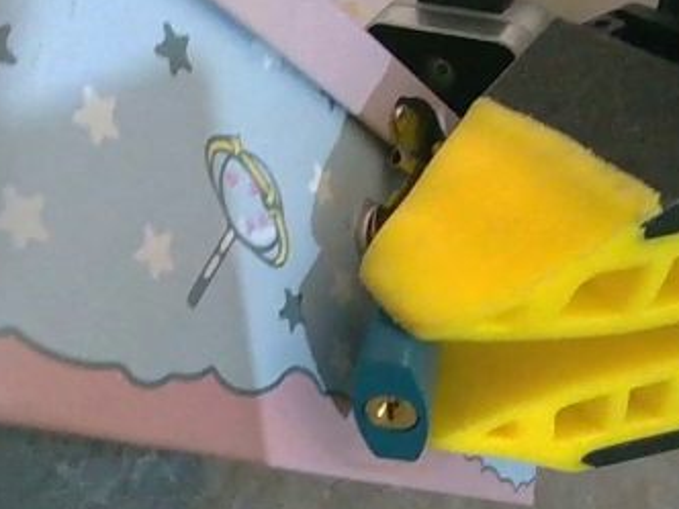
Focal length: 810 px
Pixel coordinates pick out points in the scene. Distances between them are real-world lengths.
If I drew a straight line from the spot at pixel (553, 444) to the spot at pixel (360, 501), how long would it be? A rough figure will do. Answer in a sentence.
The segment joining the spot at pixel (553, 444) and the spot at pixel (360, 501) has a length of 19 cm.
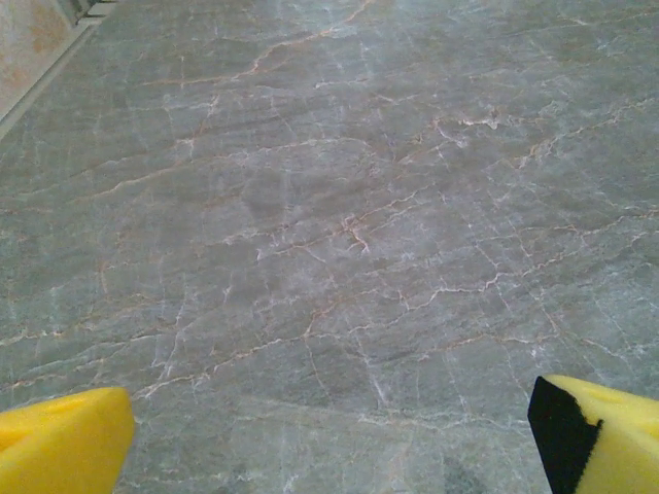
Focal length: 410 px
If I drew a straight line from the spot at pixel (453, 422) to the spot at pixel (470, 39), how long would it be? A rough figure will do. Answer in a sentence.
The segment joining the spot at pixel (453, 422) and the spot at pixel (470, 39) has a length of 26 cm.
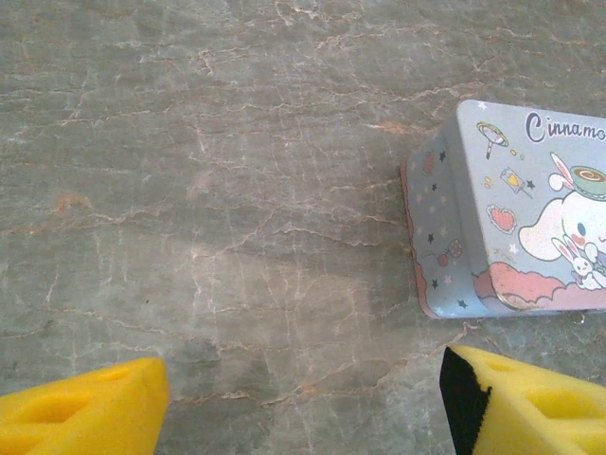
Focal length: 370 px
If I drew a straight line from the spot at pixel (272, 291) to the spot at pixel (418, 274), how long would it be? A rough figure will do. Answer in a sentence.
The segment joining the spot at pixel (272, 291) and the spot at pixel (418, 274) has a length of 10 cm.
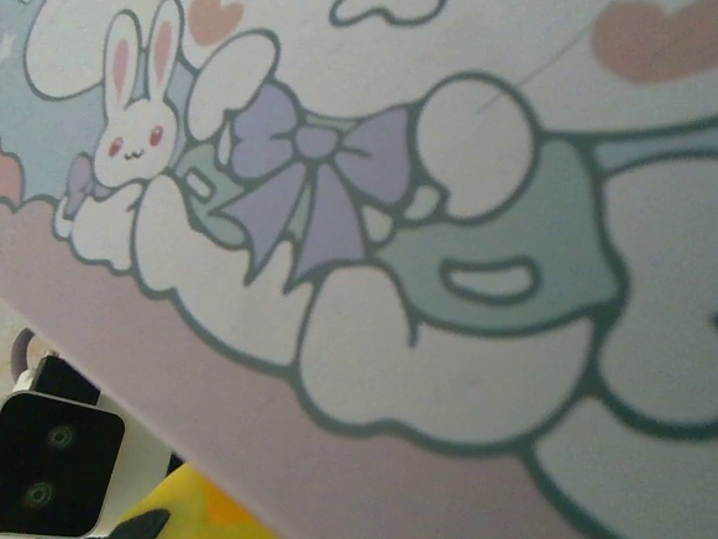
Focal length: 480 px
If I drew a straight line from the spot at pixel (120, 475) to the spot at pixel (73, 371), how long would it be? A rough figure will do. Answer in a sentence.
The segment joining the spot at pixel (120, 475) and the spot at pixel (73, 371) has a length of 4 cm.
